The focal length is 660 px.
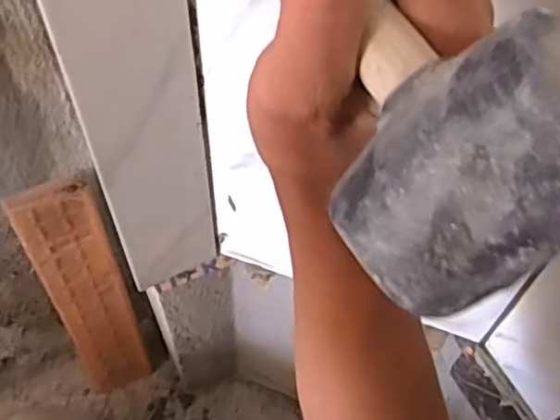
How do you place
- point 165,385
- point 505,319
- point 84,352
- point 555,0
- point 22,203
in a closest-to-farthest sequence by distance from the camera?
point 555,0
point 505,319
point 22,203
point 84,352
point 165,385

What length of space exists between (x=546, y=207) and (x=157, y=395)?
0.865 meters

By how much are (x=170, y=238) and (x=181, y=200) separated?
44mm

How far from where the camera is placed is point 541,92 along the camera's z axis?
5.72 inches

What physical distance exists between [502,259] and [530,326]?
0.400 m

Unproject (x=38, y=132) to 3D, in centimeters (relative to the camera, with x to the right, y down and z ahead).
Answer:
(-21.9, -7.0, 59.8)

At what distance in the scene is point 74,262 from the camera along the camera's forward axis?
730mm

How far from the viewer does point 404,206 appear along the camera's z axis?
6.55 inches

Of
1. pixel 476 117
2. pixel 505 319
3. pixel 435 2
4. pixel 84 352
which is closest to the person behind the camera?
pixel 476 117

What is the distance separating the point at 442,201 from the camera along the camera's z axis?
0.160 metres

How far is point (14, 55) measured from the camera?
0.524 meters

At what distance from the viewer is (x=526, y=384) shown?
564 mm

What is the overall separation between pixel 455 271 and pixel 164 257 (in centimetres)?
45.2

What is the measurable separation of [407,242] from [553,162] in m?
0.040

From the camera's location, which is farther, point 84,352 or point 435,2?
point 84,352

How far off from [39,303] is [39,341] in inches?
3.91

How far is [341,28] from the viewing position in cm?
17.8

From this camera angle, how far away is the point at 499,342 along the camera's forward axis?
57.5 centimetres

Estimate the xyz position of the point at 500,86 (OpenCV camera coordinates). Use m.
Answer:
(0.050, -0.028, 0.151)

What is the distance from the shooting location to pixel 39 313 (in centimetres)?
84.6

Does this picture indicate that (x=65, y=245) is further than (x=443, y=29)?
Yes

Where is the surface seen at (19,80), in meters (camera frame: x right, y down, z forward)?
(-0.215, -0.107, 0.545)

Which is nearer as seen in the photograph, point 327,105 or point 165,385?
point 327,105
